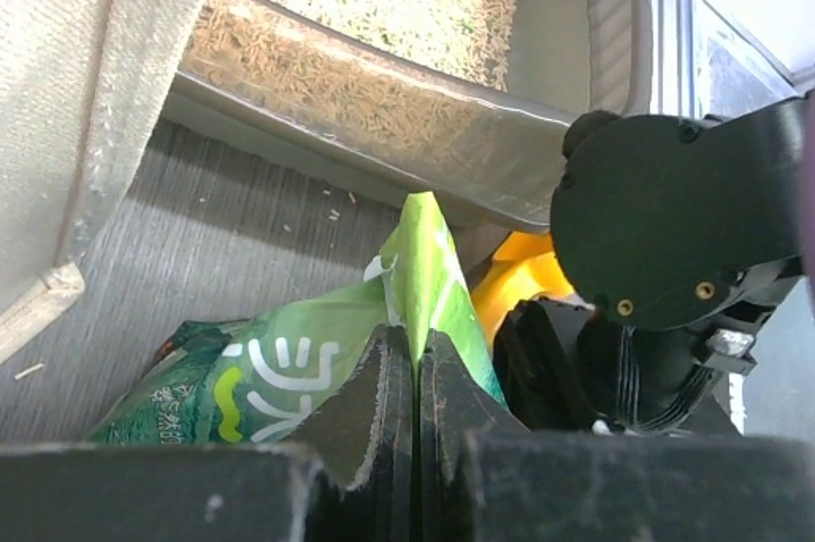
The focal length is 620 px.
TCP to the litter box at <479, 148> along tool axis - 12.8 centimetres
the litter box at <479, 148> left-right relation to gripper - right
